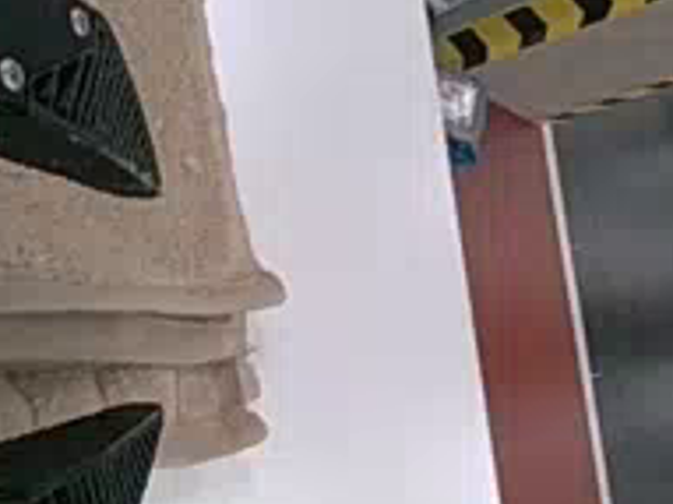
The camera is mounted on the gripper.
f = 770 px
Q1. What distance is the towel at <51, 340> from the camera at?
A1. 24.1 centimeters.

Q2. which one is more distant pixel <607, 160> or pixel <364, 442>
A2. Pixel <607, 160>.

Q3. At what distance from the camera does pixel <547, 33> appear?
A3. 212.9 centimeters.

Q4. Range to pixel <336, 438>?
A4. 35.4 centimeters.

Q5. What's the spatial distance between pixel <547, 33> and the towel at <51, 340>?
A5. 210.7 centimeters.

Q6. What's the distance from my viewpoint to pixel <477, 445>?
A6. 44.7 centimeters.

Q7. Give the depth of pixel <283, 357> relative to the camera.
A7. 33.9 centimeters.

